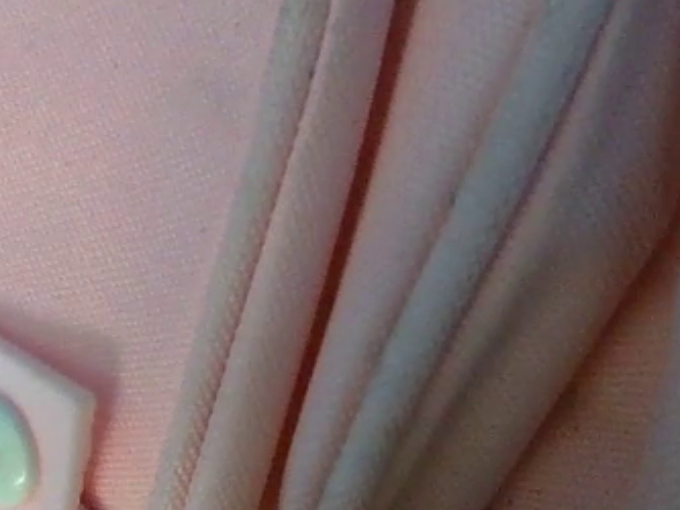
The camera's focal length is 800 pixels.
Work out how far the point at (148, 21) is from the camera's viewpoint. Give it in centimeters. 9.5 cm
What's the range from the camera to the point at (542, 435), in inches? 3.1 in
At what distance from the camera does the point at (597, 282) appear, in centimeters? 7.1 cm
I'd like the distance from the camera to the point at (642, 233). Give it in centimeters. 7.1 cm
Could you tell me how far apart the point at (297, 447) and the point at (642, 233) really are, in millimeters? 38 mm
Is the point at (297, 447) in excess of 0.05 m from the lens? yes
